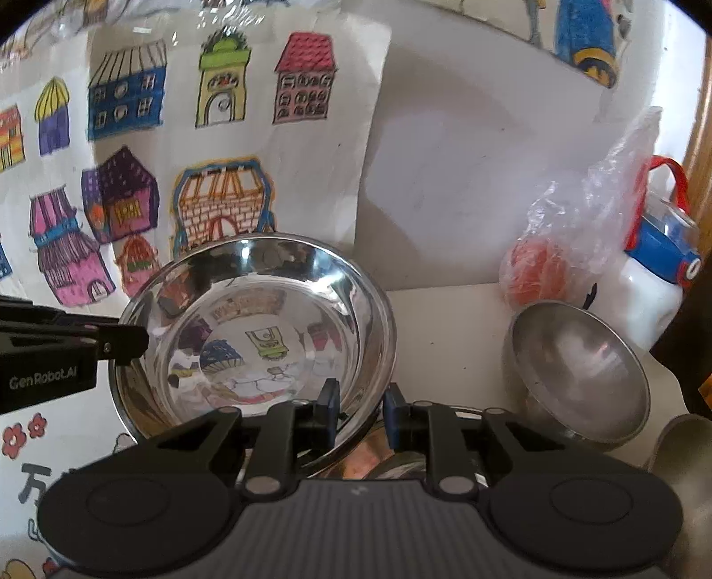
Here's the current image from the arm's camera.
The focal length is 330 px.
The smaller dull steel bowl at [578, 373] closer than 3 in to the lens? No.
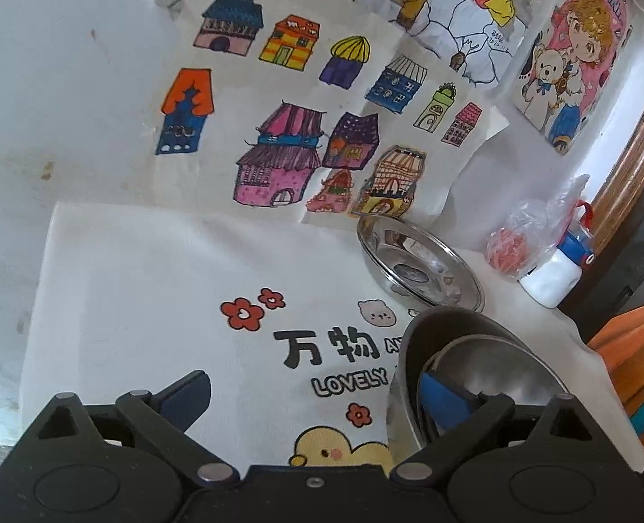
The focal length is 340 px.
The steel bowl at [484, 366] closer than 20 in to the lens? Yes.
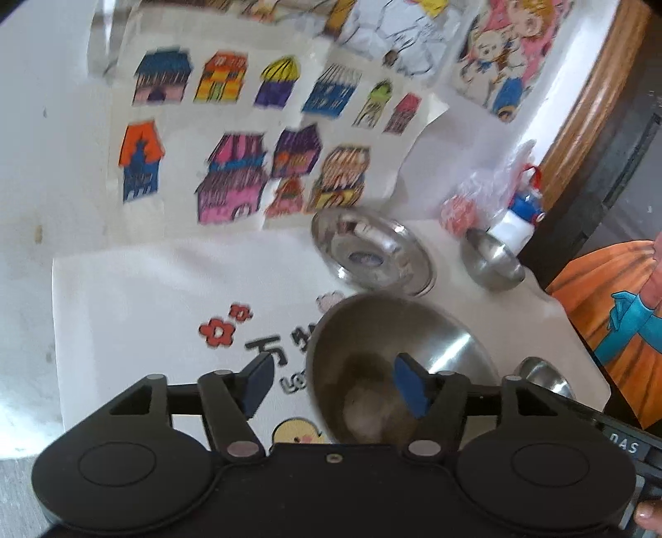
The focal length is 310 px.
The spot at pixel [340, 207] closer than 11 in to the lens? No.
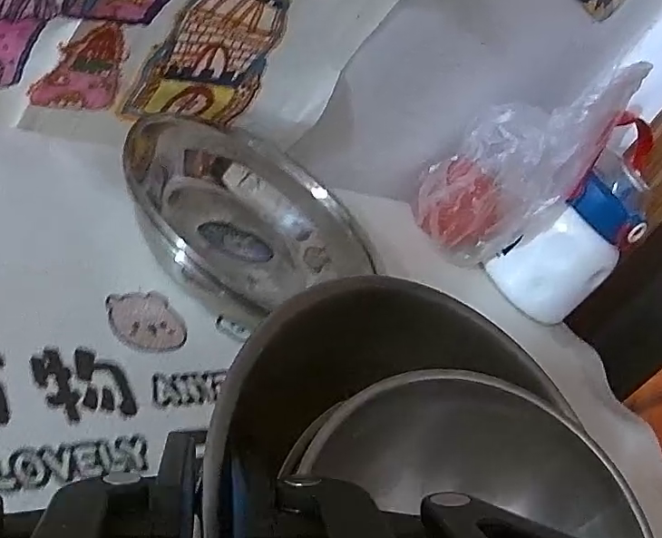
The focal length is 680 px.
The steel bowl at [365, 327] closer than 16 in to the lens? Yes.
